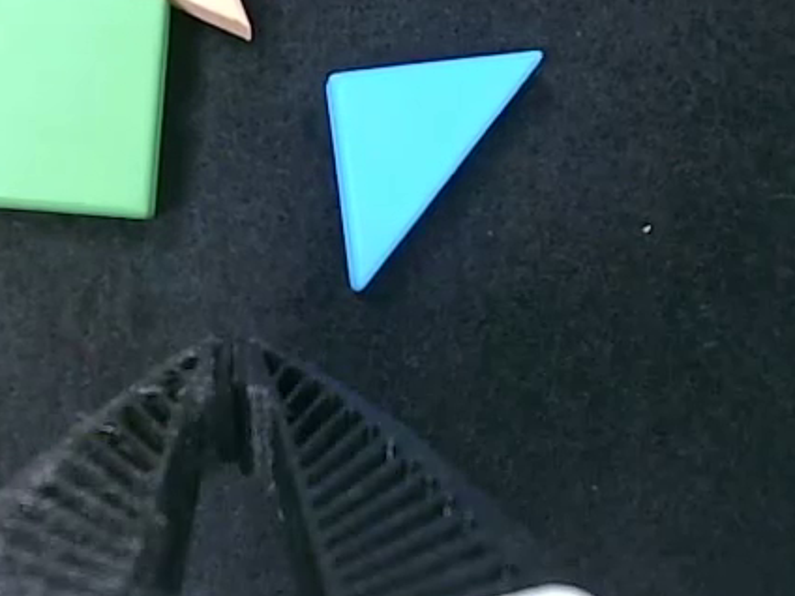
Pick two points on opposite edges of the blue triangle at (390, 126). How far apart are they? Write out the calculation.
Actual size ~ 2.5 cm
Endpoints: (328, 78), (451, 173)
Size in the image = sqrt((451 - 328)**2 + (173 - 78)**2) = 155 px
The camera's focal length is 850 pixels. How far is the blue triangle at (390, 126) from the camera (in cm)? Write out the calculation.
Depth = focal length * actual size / size in the image = 850 * 2.5 / 155 = 13.7 cm
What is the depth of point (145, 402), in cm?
11.4
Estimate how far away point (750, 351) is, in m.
0.144
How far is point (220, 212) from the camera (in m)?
0.141
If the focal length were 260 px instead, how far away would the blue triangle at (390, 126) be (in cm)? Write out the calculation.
Depth = focal length * actual size / size in the image = 260 * 2.5 / 155 = 4.2 cm
